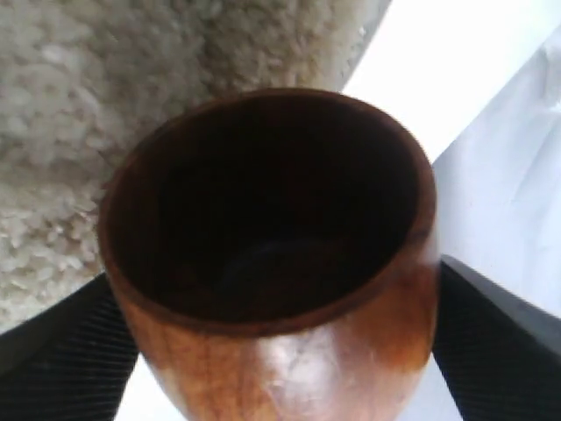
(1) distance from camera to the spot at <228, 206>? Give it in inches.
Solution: 5.0 inches.
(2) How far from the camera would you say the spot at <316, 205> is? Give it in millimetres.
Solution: 131 millimetres.
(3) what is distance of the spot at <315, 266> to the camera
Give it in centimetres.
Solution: 13.3 centimetres.
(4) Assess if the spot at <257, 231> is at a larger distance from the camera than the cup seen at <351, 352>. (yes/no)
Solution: Yes.
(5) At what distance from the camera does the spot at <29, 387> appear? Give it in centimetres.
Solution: 7.0 centimetres.
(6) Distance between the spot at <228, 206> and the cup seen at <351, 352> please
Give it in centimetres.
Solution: 6.7 centimetres.
